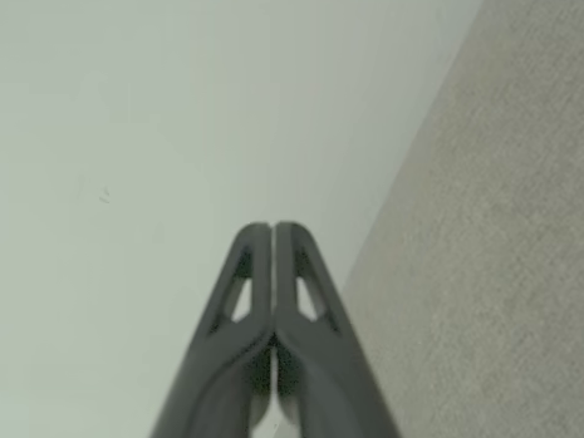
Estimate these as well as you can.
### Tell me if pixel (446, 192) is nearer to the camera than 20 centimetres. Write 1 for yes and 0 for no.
0

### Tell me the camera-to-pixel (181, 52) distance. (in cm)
61.1 centimetres

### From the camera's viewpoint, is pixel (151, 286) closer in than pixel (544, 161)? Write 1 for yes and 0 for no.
0

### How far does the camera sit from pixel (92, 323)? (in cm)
82.3 centimetres

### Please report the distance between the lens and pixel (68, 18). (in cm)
58.9 centimetres

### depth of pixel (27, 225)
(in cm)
73.0 centimetres

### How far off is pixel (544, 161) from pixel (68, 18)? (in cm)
49.0 centimetres

